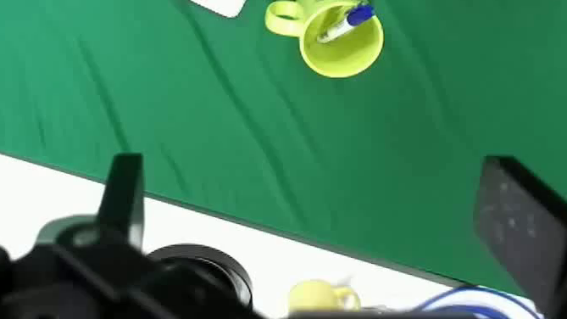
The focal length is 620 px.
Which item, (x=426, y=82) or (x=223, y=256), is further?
(x=223, y=256)

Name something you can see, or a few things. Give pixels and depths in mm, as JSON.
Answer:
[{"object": "marker", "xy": [347, 25], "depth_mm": 660}]

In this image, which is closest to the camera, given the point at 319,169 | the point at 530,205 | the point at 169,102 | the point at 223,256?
the point at 530,205

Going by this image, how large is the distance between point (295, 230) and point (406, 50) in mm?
310

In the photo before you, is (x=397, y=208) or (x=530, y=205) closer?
(x=530, y=205)

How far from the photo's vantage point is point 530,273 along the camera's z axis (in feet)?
0.479

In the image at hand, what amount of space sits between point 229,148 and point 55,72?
25.1cm

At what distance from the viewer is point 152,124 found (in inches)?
32.04

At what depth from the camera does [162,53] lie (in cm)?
75.6

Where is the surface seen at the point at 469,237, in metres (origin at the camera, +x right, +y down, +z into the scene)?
(0.263, 0.109, 0.952)

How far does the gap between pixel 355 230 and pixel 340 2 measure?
39.2 cm

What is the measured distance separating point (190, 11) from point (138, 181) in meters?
0.622

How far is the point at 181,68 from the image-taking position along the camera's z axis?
2.527ft

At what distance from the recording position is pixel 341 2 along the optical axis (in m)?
0.647

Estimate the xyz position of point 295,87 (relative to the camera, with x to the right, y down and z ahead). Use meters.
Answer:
(0.014, -0.092, 0.798)

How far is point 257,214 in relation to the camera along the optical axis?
909mm

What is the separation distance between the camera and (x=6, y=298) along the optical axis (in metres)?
0.102

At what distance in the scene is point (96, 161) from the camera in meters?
0.842
